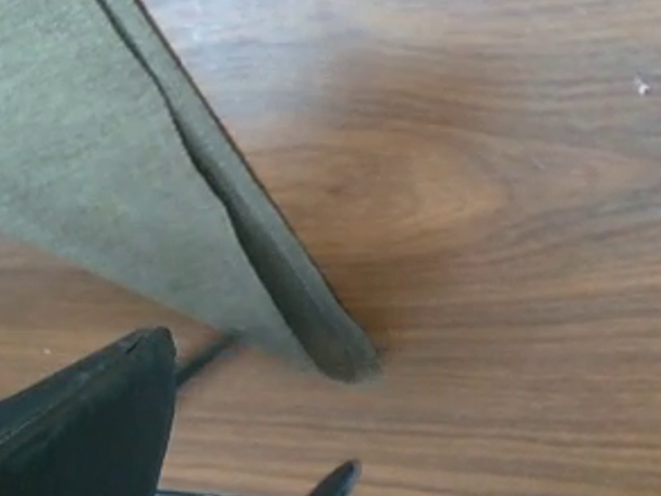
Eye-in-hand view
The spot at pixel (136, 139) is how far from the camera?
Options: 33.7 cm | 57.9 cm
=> 33.7 cm
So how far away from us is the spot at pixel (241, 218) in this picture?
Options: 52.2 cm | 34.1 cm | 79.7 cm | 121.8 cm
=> 34.1 cm
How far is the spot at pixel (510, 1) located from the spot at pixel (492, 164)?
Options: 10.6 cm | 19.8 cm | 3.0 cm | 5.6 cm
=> 5.6 cm
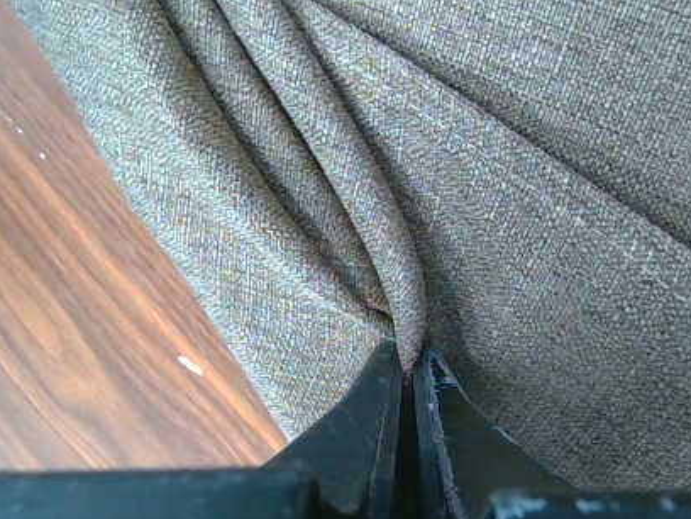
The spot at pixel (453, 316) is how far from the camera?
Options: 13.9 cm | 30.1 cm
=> 13.9 cm
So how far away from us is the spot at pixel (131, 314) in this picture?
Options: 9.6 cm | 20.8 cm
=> 20.8 cm
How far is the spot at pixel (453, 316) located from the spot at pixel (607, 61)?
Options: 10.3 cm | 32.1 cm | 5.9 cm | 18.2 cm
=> 5.9 cm
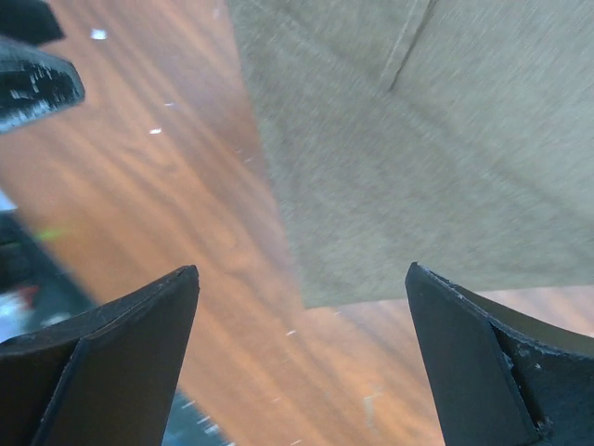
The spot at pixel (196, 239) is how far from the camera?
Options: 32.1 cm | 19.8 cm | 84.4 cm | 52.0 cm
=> 32.1 cm
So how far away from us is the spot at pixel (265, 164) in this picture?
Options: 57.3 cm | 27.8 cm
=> 27.8 cm
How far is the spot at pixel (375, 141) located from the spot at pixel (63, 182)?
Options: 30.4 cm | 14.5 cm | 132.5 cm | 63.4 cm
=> 30.4 cm
